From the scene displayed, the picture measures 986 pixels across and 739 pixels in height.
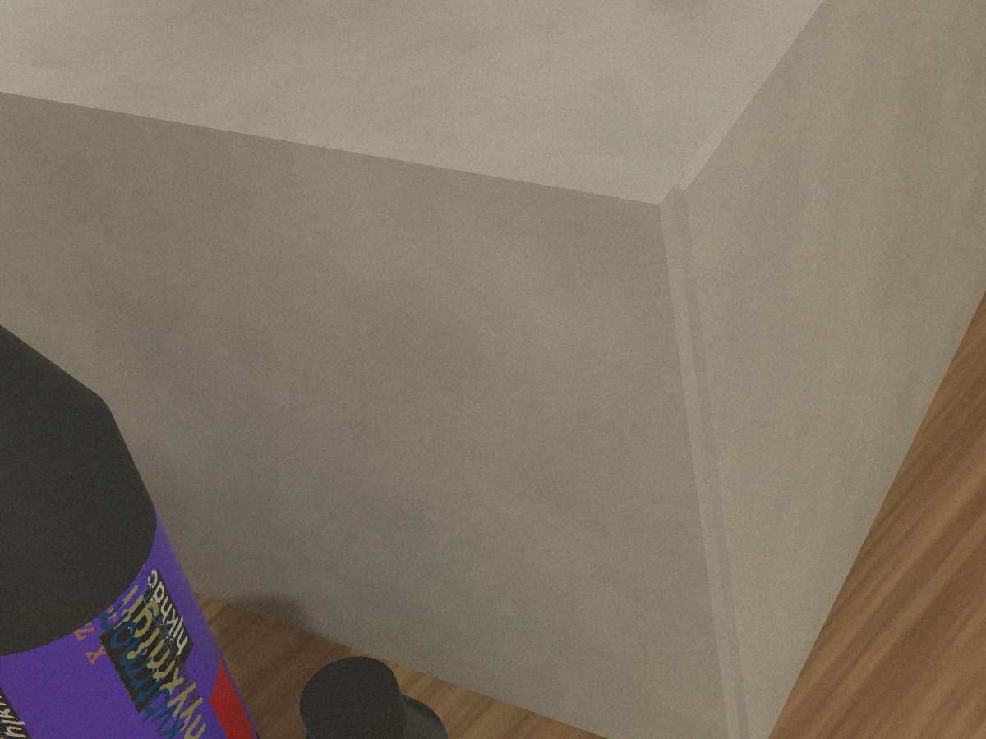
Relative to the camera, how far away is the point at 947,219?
614 millimetres

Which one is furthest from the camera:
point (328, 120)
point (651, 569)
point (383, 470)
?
point (383, 470)

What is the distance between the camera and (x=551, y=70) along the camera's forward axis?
1.429 feet

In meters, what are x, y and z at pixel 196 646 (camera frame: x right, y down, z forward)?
(-0.091, 0.085, 0.482)

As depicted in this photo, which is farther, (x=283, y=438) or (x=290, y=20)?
(x=283, y=438)

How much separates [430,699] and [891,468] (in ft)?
0.665

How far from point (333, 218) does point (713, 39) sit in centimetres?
11.7

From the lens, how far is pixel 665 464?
0.441 meters

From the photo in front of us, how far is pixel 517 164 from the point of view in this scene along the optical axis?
0.402m

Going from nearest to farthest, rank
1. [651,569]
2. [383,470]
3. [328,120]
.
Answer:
[328,120] < [651,569] < [383,470]

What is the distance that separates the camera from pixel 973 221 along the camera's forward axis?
652mm

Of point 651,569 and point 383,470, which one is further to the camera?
point 383,470

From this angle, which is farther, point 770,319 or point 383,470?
point 383,470

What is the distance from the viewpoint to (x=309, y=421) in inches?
20.42

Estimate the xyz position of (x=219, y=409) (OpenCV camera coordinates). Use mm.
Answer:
(-94, 14, 542)

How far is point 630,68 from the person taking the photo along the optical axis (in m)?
0.429

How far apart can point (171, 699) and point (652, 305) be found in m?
0.193

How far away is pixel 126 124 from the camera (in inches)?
18.20

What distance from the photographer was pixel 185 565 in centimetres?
63.5

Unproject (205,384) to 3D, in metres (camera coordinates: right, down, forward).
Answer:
(-0.098, 0.005, 0.536)

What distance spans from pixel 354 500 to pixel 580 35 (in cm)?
18.2

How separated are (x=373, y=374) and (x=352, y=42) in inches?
3.96

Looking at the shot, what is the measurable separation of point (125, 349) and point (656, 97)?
226mm
